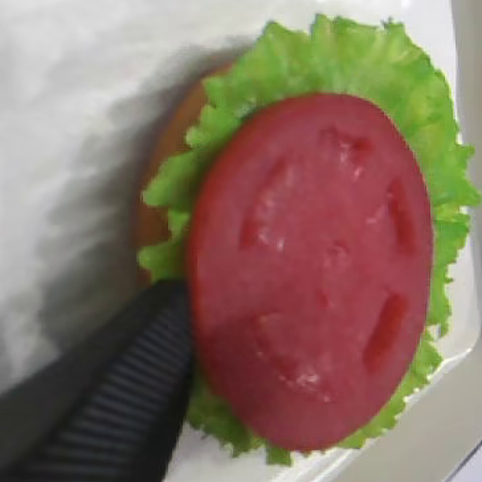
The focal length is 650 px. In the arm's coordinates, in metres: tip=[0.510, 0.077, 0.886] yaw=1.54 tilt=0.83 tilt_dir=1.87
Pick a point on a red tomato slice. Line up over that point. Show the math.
Red tomato slice: at (309, 262)
Spot straight below the gripper: (252, 292)
Gap right in the picture ≈ 0.017 m
Gap up in the picture ≈ 0.003 m
Picture right, in the arm's axes = (cos(yaw), sin(yaw)) = (cos(1.54), sin(1.54)) = (0.031, 1.000)
Picture up, in the arm's axes = (-sin(yaw), cos(yaw)) = (-1.000, 0.031)
Move = gap right × picture right + gap up × picture up = 0.017 × (0.031, 1.000) + 0.003 × (-1.000, 0.031) = (-0.002, 0.017) m
Target = tip + move = (0.510, 0.077) + (-0.002, 0.017) = (0.508, 0.094) m
Distance to move = √((-0.002)² + 0.017²) = 0.017 m
Lined up before moving (within 0.02 m)? 0.017 < 0.02, so yes
